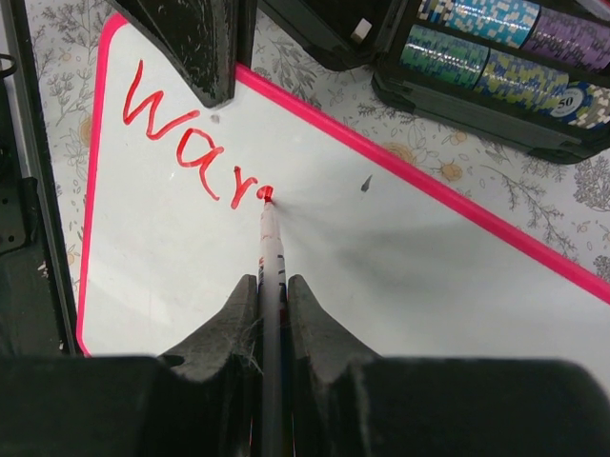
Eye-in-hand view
**Which one is closer to the lens, point (109, 402) or point (533, 111), in this image?**
point (109, 402)

**Checking: how far is the white marker at (272, 243) from my camera right now (centimeters)? Roughly is fine.**
16 cm

**how far between the white marker at (272, 243) and point (533, 111)
Use centimeters. Roughly is fine.**
31 cm

**point (453, 152) further than 70 cm from cam**
no

**What's the distance to point (210, 148) from the camera position (centimeters)? Roughly is fine.**
20 cm

**How far away does point (382, 38) sit from the point where this was shot (centimeters)? Roughly is fine.**
38 cm

